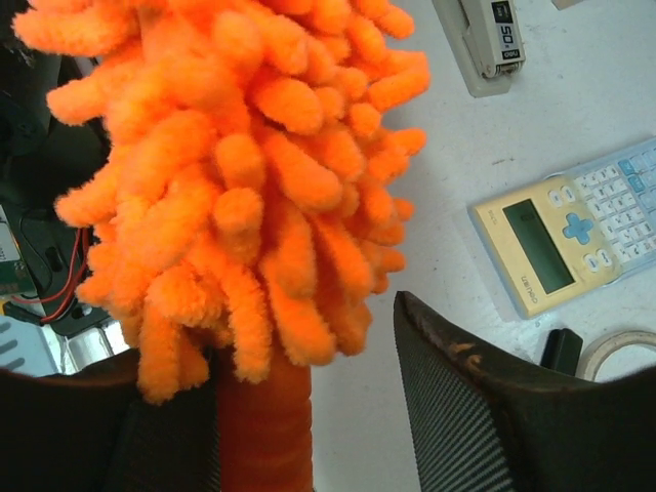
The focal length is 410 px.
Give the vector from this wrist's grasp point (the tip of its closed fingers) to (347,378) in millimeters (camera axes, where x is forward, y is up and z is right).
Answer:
(88, -58, 14)

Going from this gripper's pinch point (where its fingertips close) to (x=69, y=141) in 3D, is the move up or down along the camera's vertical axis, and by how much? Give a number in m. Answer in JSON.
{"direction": "up", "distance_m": 0.073}

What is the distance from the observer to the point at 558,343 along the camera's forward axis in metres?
0.246

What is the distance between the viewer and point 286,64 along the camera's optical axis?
0.069 metres

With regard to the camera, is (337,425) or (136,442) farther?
(337,425)

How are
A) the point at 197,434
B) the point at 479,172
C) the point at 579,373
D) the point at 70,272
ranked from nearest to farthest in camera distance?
1. the point at 197,434
2. the point at 70,272
3. the point at 579,373
4. the point at 479,172

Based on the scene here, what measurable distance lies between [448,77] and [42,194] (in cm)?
27.7

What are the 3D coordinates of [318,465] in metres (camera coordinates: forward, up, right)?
(0.224, -0.120, -0.005)

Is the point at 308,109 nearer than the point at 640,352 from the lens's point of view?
Yes

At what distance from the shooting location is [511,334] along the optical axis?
10.00 inches

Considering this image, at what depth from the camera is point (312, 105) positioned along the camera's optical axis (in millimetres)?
70

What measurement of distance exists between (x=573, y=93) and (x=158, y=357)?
1.161 ft

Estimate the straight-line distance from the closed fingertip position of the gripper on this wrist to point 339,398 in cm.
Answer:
10.9

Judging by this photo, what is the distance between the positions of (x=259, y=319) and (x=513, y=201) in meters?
0.239

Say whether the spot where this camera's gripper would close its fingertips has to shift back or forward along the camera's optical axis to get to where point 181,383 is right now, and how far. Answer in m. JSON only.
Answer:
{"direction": "back", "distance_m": 0.072}

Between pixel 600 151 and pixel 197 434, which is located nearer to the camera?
pixel 197 434

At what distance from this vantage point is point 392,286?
0.255 metres

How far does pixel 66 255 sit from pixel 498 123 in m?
0.299

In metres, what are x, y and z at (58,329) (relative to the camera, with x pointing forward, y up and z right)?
(0.224, -0.044, -0.149)

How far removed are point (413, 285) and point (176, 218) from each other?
0.691 ft

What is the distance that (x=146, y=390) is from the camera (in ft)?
0.208

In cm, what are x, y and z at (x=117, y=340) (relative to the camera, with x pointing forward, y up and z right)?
(23.0, -5.2, -12.0)

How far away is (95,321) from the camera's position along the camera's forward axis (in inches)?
8.96

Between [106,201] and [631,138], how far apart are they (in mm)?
363

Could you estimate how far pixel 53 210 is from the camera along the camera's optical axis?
0.761 ft

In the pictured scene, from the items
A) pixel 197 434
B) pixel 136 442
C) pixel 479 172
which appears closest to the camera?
pixel 136 442

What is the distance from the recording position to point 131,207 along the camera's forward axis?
68mm
